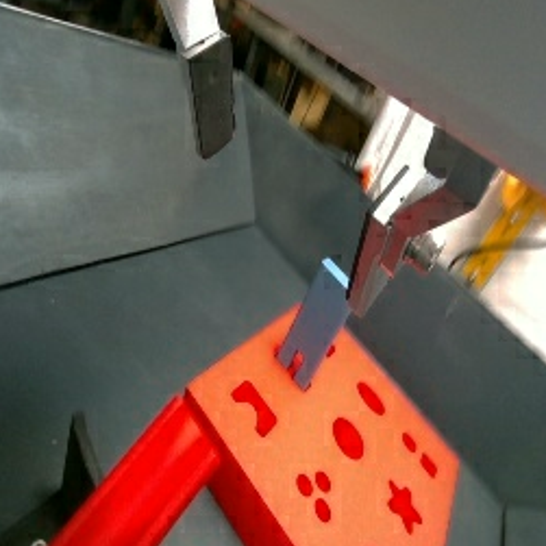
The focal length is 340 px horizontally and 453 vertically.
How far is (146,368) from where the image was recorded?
341 millimetres

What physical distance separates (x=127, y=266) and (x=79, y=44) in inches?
8.07

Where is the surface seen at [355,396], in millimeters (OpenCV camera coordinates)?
(93, 105, 383)

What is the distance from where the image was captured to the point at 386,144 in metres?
0.59

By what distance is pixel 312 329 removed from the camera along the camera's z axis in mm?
332

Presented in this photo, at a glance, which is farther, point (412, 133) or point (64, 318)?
point (412, 133)

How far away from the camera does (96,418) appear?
288 mm

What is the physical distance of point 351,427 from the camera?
1.167ft

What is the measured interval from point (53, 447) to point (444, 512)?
360 mm

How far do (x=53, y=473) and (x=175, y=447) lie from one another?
0.13 m

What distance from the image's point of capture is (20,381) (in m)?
0.28

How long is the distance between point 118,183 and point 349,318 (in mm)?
370

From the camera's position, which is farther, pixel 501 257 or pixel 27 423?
pixel 501 257

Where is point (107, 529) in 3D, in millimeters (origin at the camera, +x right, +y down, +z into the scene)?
(-86, 101, 174)

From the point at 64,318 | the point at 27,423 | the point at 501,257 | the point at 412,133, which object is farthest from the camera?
the point at 412,133

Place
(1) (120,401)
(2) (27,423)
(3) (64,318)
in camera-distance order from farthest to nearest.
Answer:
(3) (64,318) > (1) (120,401) > (2) (27,423)

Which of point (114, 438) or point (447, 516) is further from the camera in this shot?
point (447, 516)

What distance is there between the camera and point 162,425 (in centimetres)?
19.8

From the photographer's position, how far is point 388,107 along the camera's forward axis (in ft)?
2.02

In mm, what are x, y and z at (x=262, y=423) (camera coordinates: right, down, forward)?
(-10, 106, 320)

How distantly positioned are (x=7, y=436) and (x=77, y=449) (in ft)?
0.29

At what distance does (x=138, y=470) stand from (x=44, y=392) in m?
0.15

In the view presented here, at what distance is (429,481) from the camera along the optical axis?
35.6 cm
